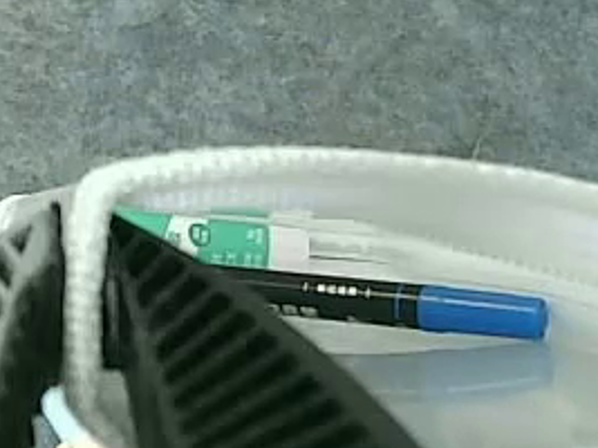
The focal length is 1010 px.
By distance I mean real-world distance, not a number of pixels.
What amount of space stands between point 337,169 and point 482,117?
231mm

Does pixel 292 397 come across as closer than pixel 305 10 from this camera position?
Yes

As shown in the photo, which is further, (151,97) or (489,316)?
(151,97)

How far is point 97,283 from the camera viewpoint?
131mm

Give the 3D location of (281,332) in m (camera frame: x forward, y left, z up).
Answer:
(0.110, 0.002, -0.012)

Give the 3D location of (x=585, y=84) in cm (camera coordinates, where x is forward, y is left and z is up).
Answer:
(40.7, -11.1, 5.5)

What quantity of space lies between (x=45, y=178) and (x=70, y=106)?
0.093 ft

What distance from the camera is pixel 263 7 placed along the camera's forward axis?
14.79 inches

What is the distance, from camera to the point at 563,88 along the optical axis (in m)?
0.404

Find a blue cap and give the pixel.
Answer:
[484,314]

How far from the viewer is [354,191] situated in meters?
0.170

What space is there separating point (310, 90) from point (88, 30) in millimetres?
84

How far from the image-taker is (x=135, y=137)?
1.120ft

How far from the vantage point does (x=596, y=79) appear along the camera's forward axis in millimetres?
410

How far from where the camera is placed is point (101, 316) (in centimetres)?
13.1

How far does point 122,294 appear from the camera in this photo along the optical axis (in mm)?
122

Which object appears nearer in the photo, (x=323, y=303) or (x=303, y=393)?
(x=303, y=393)

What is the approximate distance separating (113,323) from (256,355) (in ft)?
0.093
